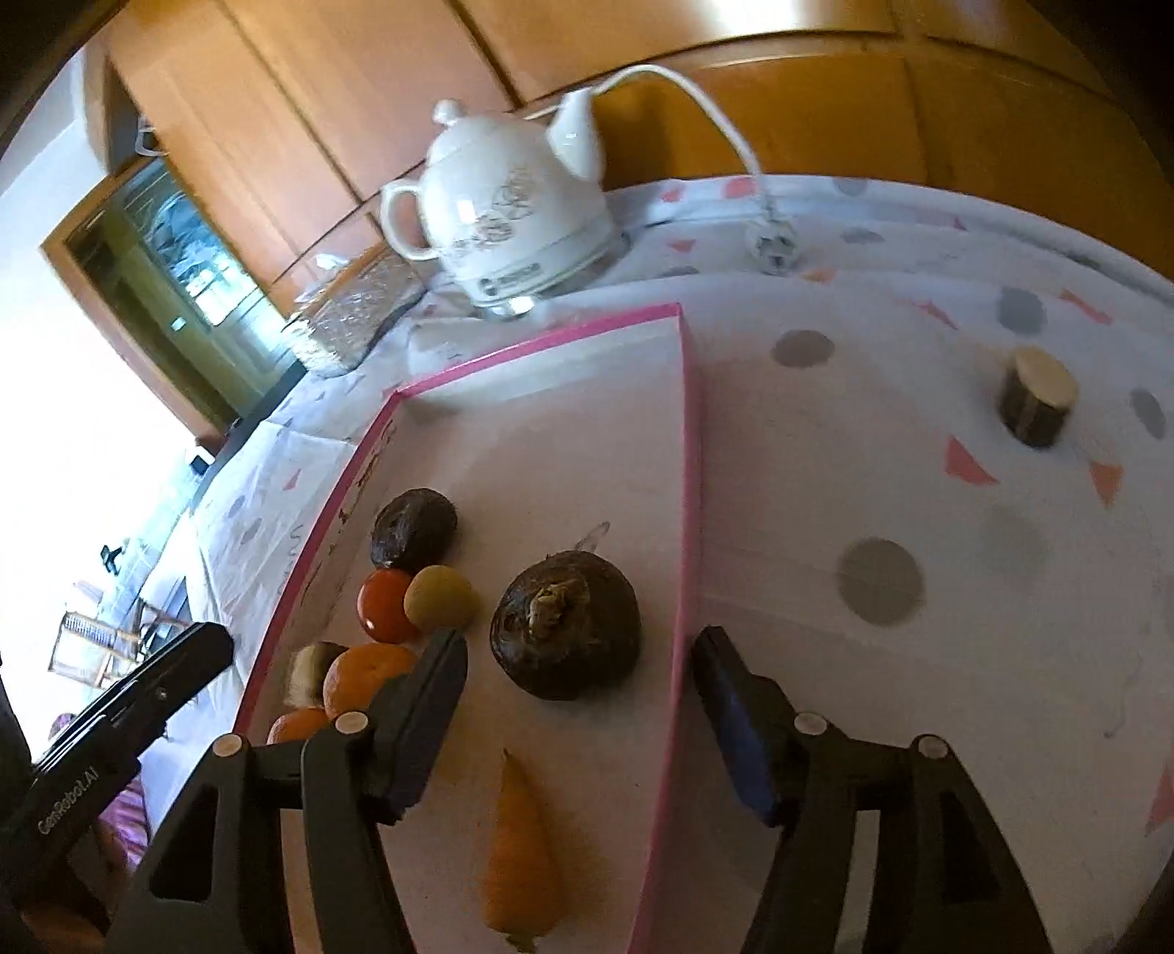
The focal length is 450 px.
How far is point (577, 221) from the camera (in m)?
0.29
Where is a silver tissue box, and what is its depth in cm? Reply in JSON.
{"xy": [352, 315], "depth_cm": 45.4}
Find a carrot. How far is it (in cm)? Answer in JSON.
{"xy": [517, 859], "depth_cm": 9.4}
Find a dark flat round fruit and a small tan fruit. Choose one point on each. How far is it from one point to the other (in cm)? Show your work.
Dark flat round fruit: pixel (414, 529), depth ≈ 17.7 cm
Small tan fruit: pixel (439, 599), depth ≈ 15.2 cm
Offset in the image plane ≈ 3.0 cm
Depth offset = 17.7 - 15.2 = 2.5 cm
Distance = sqrt(offset in the image plane^2 + depth offset^2) = sqrt(3.0^2 + 2.5^2) = 3.9 cm
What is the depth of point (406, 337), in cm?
42.8
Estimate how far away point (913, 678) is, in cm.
9.3
